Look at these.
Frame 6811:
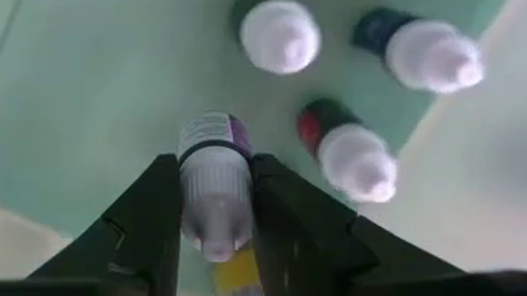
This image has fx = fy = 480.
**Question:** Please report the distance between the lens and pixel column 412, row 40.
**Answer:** It's 131 millimeters away.

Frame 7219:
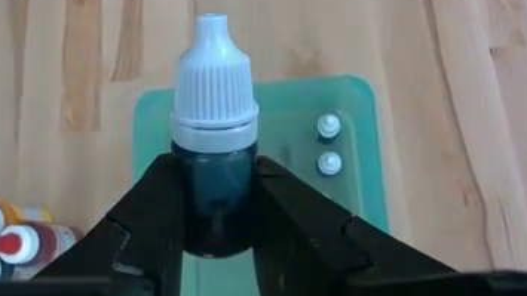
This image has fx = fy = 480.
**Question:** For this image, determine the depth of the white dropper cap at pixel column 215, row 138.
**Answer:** The white dropper cap at pixel column 215, row 138 sits about 90 millimeters away.

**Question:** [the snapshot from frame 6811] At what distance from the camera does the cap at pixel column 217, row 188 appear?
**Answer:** Its depth is about 98 millimeters.

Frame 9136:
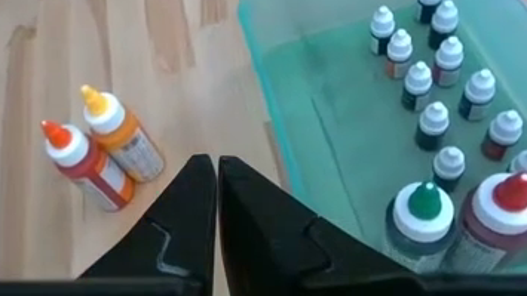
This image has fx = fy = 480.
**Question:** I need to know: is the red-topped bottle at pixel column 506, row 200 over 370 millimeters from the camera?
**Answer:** nope

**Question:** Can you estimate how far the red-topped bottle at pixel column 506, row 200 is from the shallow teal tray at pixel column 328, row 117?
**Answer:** I get 172 millimeters.

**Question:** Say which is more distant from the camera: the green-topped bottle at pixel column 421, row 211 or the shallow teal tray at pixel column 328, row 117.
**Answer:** The shallow teal tray is more distant.

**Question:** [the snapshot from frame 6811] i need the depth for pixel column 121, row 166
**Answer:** The depth is 164 millimeters.

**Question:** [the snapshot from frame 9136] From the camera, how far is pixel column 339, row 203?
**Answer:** Its depth is about 376 millimeters.

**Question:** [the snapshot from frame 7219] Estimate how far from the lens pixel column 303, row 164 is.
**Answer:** Roughly 432 millimeters from the viewpoint.

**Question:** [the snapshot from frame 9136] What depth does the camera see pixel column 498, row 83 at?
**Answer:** It's 401 millimeters away.

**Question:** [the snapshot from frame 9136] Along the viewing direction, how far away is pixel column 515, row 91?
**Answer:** 394 millimeters or so.

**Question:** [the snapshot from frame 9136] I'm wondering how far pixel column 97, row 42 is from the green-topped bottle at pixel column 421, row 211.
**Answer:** Straight line: 374 millimeters.

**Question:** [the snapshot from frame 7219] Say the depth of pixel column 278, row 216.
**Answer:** Close to 85 millimeters.

